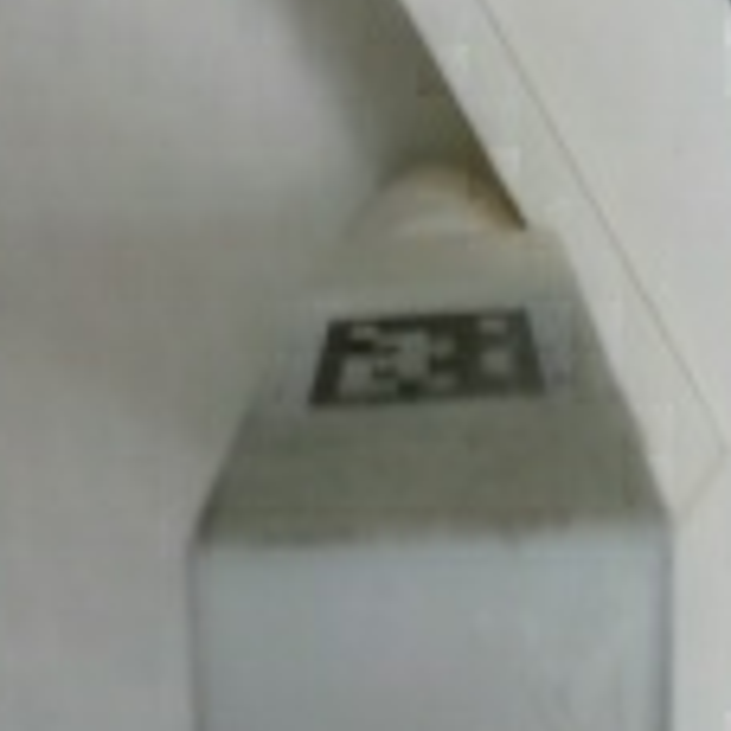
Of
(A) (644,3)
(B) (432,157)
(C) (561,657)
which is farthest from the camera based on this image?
(B) (432,157)

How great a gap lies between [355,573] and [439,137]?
90mm

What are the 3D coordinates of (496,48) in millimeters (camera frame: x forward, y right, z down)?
(122, 16, -21)

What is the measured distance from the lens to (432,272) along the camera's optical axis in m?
0.117

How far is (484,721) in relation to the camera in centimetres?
6.4

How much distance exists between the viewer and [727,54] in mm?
120

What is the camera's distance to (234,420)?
6.17 inches

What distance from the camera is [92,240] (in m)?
0.155

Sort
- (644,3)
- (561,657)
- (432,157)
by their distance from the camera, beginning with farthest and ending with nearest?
(432,157), (644,3), (561,657)

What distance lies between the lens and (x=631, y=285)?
0.125 m

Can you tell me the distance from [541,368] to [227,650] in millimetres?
35

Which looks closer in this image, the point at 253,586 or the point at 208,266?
the point at 253,586

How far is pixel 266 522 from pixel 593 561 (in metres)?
0.021

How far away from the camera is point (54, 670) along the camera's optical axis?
16.4cm

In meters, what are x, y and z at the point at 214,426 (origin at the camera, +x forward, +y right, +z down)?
(0.157, -0.023, 0.005)

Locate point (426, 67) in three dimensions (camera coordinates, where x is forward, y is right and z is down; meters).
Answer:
(0.147, 0.009, -0.024)

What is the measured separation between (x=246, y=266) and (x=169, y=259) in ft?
0.038

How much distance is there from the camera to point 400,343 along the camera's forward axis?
0.095 meters

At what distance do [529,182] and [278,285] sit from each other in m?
0.045

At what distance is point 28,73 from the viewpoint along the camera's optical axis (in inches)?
5.99

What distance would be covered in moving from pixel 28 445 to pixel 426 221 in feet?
0.220

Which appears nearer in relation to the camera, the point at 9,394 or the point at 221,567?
the point at 221,567
